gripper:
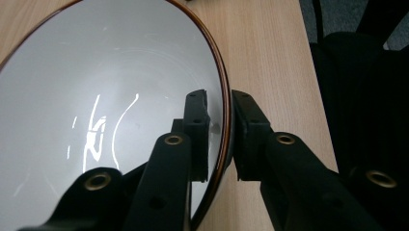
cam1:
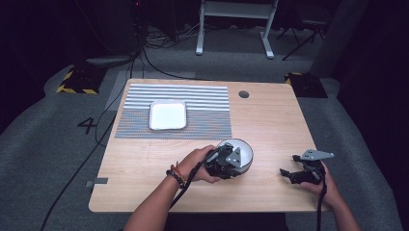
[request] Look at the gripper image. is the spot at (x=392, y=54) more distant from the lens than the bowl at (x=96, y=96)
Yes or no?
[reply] Yes
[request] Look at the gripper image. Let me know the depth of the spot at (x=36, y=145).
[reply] 0.161 meters
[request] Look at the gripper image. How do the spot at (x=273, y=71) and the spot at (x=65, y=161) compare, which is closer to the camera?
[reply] The spot at (x=65, y=161)
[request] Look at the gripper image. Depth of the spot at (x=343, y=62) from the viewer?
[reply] 0.283 meters
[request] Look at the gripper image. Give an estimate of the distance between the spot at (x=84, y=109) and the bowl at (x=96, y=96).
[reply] 0.015 meters
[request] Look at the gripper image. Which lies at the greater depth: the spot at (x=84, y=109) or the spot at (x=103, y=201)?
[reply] The spot at (x=84, y=109)
